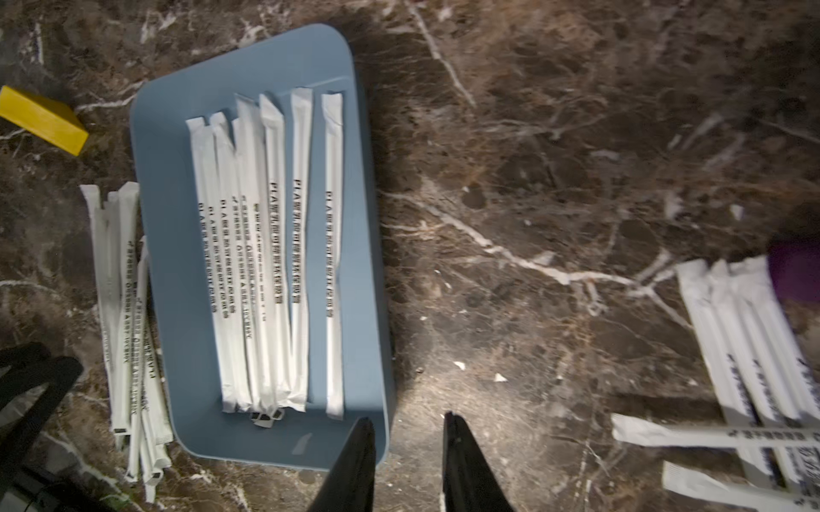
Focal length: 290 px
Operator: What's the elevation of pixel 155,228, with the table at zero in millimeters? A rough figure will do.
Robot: It's 37 millimetres up.
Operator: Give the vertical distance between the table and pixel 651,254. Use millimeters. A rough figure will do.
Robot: Its height is 0 millimetres.
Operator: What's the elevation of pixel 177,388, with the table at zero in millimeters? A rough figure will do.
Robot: Its height is 36 millimetres.
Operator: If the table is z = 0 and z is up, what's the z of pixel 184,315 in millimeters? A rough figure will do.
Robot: Its height is 25 millimetres.
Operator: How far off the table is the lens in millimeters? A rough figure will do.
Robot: The camera is at 208 millimetres.
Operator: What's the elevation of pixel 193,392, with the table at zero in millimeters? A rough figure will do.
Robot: Its height is 25 millimetres.
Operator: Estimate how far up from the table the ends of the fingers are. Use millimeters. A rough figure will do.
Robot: The drop is 120 millimetres.
